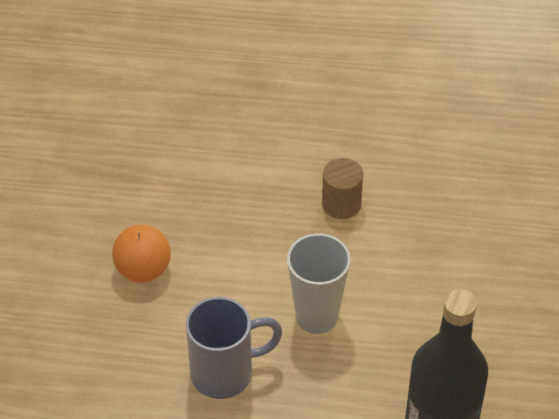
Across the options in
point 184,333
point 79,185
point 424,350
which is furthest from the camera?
point 79,185

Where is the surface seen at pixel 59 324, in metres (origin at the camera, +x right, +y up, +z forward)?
(-0.254, -0.133, 1.771)

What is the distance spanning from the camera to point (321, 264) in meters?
1.742

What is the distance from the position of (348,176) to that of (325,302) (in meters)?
0.194

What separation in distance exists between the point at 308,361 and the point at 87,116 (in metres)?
0.467

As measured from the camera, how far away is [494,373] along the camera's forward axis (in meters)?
1.729

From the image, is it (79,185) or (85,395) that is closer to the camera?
(85,395)

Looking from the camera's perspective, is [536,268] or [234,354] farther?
[536,268]

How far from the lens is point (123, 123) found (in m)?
1.962

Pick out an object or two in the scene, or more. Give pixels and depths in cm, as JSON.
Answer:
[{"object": "bottle", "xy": [449, 367], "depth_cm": 147.1}, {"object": "mug", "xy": [221, 332], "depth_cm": 172.3}]

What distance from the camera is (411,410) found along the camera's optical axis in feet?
5.079

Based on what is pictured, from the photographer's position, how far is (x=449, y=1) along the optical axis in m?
2.099

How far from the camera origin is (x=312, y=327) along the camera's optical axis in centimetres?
175.1

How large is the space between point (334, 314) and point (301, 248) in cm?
8.9

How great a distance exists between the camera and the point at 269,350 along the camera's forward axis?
5.623 feet

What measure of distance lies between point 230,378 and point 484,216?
39.9cm

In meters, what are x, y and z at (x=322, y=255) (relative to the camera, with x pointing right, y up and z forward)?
(0.049, -0.052, 1.731)

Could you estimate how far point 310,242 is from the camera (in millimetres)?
1714
